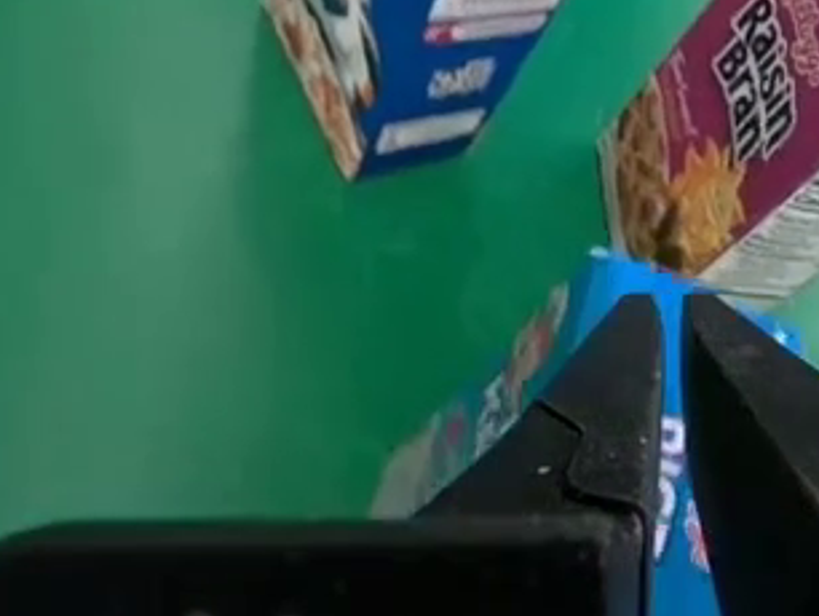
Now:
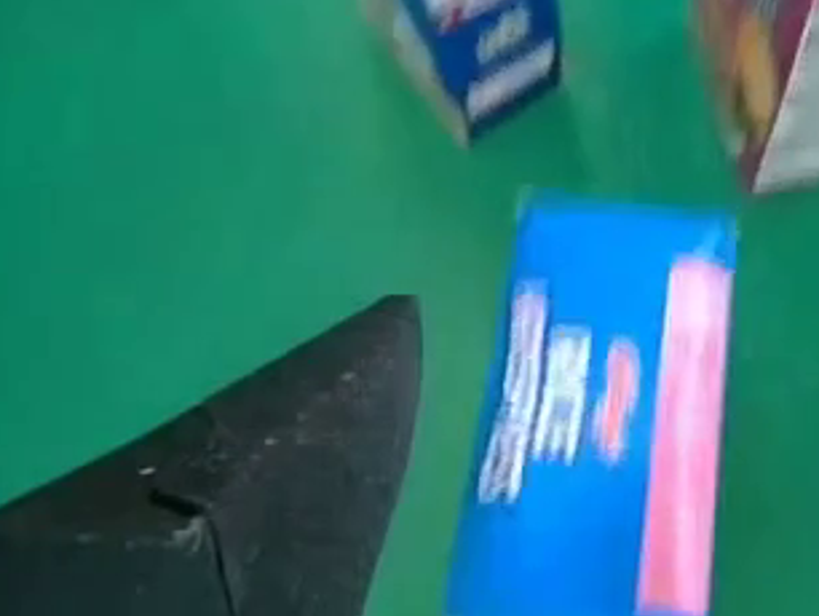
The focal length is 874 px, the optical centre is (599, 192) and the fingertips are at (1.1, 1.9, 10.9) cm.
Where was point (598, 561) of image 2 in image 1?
out of view
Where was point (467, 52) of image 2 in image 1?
[423, 77]
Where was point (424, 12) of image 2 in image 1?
[426, 9]
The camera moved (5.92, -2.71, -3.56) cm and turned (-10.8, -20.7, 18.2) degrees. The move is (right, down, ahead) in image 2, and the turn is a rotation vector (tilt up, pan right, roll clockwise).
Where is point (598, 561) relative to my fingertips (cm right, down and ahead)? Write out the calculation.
In image 1: out of view, so can't triangulate
Depth ~ 13.1 cm
Right of the camera = (x - centre x) * depth / focal length = (598 - 599) * 13.1 / 874 = 0.0 cm
Down from the camera = (y - centre y) * depth / focal length = (561 - 192) * 13.1 / 874 = 5.5 cm
From the fingertips = (right, down, depth) - fingertips = (0.0, 5.5, 13.1) - (1.1, 1.9, 10.9) = (-1.1, 3.6, 2.2) cm
Between the fingers? no
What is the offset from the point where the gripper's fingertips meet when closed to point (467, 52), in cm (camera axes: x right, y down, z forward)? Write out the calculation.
In image 1: (423, 77)
Lens distortion: small
Without the rotation = (423, 77) rotated by (10.8, 20.7, -18.2) degrees = (682, -80)
Disparity in x = 682 - 467 = 215 px
Pixels from centre = 682 - 599 = 83 px
Depth = (focal length * move right - pixels from centre * move ahead) / disparity = (874 * 5.92 - 83 * (-3.56)) / 215 = (5174.08 - (-295.48)) / 215 = 5469.56 / 215 = 25.4 cm
Right of the camera = (x - centre x) * depth / focal length = (467 - 599) * 25.4 / 874 = -3.8 cm
Down from the camera = (y - centre y) * depth / focal length = (52 - 192) * 25.4 / 874 = -4.1 cm
From the fingertips = (right, down, depth) - fingertips = (-3.8, -4.1, 25.4) - (1.1, 1.9, 10.9) = (-4.9, -6.0, 14.5) cm
Between the fingers? no
